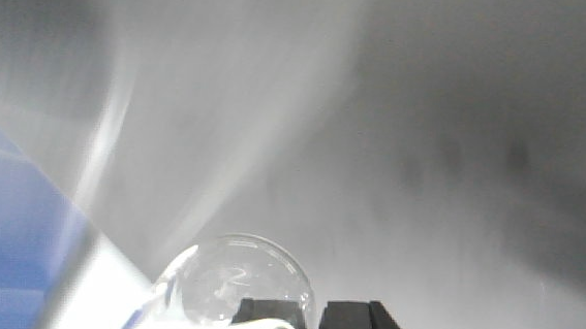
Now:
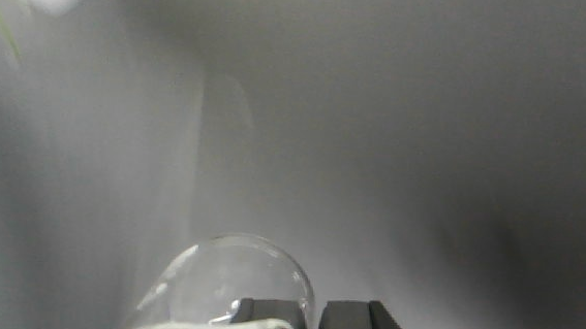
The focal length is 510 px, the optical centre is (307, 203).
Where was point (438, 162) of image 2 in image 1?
[467, 83]
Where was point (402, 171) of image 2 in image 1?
[428, 92]
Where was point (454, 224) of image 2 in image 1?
[479, 149]
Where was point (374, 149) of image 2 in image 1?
[400, 66]
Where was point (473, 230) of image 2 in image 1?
[499, 156]
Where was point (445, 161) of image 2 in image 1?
[475, 82]
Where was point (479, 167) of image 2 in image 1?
[510, 90]
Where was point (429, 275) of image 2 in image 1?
[449, 201]
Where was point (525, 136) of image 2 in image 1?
[563, 58]
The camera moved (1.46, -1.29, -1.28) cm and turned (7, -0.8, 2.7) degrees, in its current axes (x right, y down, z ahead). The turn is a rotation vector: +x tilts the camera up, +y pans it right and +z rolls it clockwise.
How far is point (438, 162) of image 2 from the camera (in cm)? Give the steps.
In image 1: (467, 83)
Lens distortion: small
Without the rotation = (467, 83) rotated by (-7, 0.8, -2.7) degrees = (467, 139)
Parallax in x = 467 − 438 = 29 px
Pixels from centre = 467 − 307 = 160 px
Depth = (focal length × move right − pixels from centre × move ahead) ÷ parallax = (510 × 1.46 − 160 × (-1.28)) ÷ 29 = (744.6 − (-204.8)) ÷ 29 = 949.4 ÷ 29 = 32.7 cm
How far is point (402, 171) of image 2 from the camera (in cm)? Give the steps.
In image 1: (428, 92)
Lens distortion: small
Without the rotation = (428, 92) rotated by (-7, 0.8, -2.7) degrees = (429, 150)
Parallax in x = 429 − 402 = 27 px
Pixels from centre = 429 − 307 = 122 px
Depth = (focal length × move right − pixels from centre × move ahead) ÷ parallax = (510 × 1.46 − 122 × (-1.28)) ÷ 27 = (744.6 − (-156.16)) ÷ 27 = 900.76 ÷ 27 = 33.4 cm
